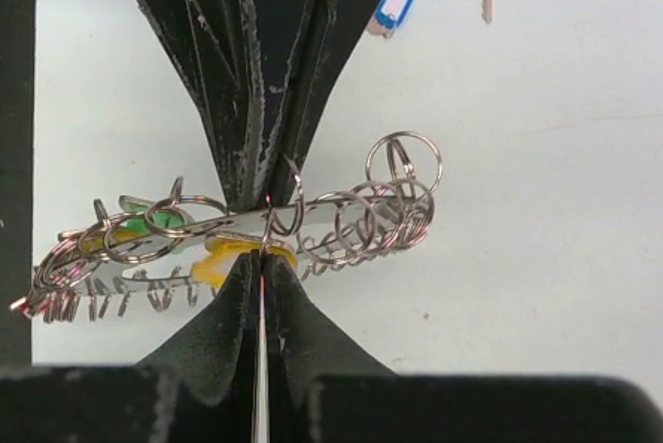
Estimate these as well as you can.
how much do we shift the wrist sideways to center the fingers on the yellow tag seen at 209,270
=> Something like 15 mm left.
